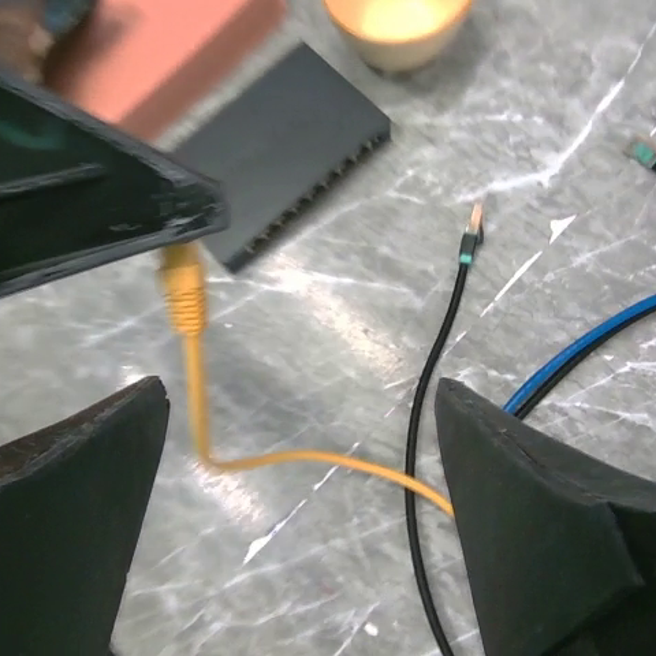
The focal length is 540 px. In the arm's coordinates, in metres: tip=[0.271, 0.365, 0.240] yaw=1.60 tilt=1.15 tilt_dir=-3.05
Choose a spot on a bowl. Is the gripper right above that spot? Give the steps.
Bowl: pixel (397, 34)
Going straight down, the gripper lands at: (364, 440)
Error right in the picture ≈ 0.035 m
Error up in the picture ≈ 0.261 m
Picture right, in the arm's axes = (cos(yaw), sin(yaw)) = (cos(1.60), sin(1.60)) = (-0.029, 1.000)
Picture up, in the arm's axes = (-sin(yaw), cos(yaw)) = (-1.000, -0.029)
Move = error right · picture right + error up · picture up = 0.035 · (-0.029, 1.000) + 0.261 · (-1.000, -0.029) = (-0.262, 0.027) m
New position = tip + move = (0.271, 0.365) + (-0.262, 0.027) = (0.009, 0.392) m
Distance to move = √((-0.262)² + 0.027²) = 0.263 m
Lined up (within 0.02 m)? 0.263 ≥ 0.02, so no
